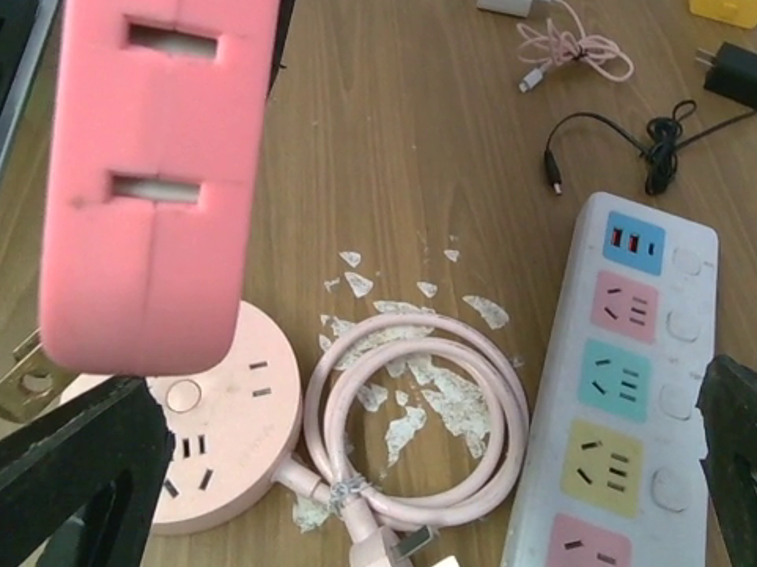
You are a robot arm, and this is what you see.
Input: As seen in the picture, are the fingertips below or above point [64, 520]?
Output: Above.
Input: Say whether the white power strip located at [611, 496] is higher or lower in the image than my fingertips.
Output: Lower.
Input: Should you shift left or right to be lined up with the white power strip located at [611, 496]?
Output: Right.
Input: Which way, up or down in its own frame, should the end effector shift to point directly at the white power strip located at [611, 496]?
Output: Down.
